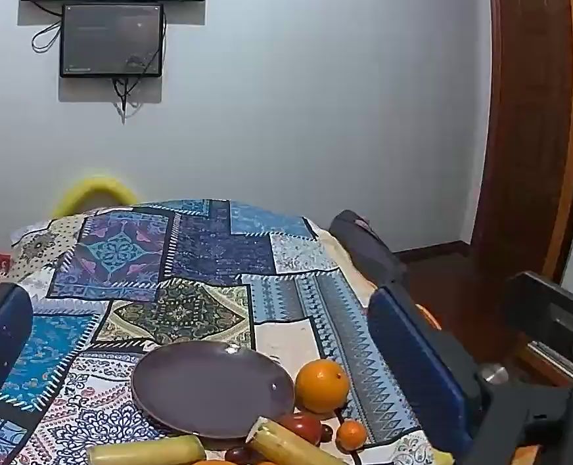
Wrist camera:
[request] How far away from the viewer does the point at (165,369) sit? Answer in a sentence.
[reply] The picture puts the point at (165,369) at a depth of 48 centimetres.
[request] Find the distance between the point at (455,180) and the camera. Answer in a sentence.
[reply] The z-distance from the camera to the point at (455,180) is 232 centimetres.
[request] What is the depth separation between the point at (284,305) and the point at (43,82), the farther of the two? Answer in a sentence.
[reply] From the viewpoint, the point at (43,82) is farther than the point at (284,305) by approximately 58 centimetres.
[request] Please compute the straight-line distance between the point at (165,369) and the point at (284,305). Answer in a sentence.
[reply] The actual distance between the point at (165,369) and the point at (284,305) is close to 26 centimetres.
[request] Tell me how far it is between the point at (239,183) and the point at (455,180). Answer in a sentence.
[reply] The distance of the point at (239,183) from the point at (455,180) is about 138 centimetres.
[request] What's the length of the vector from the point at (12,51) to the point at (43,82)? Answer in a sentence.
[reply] The direct distance between the point at (12,51) and the point at (43,82) works out to 19 centimetres.
